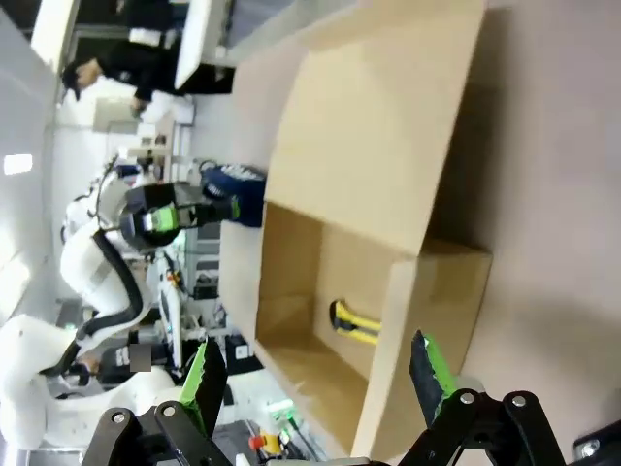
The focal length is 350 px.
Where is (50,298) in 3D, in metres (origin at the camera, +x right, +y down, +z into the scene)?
(-4.204, 0.916, 4.577)

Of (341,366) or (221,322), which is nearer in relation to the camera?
(341,366)

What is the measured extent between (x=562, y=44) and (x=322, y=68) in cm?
22.4

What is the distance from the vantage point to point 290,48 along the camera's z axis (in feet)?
1.73

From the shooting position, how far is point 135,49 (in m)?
1.61

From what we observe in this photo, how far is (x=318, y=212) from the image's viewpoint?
29.5 cm

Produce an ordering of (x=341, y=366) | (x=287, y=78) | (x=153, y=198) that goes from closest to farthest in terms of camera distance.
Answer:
(x=341, y=366) < (x=153, y=198) < (x=287, y=78)

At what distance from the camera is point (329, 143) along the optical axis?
29.4cm

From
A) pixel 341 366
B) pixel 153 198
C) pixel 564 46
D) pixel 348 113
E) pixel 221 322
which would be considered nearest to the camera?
pixel 564 46

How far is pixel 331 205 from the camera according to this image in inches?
11.07

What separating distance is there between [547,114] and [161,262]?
289.6 centimetres

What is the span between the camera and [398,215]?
0.22 m

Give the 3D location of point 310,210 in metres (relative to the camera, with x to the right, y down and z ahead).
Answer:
(0.000, -0.027, 0.306)

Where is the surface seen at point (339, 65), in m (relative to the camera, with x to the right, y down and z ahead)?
(0.026, -0.162, 0.297)

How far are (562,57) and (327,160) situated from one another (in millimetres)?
207

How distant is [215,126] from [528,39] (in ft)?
14.74

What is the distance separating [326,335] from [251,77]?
54.5 cm

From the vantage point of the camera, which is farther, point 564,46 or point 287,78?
point 287,78

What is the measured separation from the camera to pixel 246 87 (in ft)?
2.33

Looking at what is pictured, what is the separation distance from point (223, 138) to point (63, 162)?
10.099 ft

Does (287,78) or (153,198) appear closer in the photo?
(153,198)

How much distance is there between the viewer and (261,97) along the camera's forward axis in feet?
2.08

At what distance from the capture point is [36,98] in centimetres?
337.8
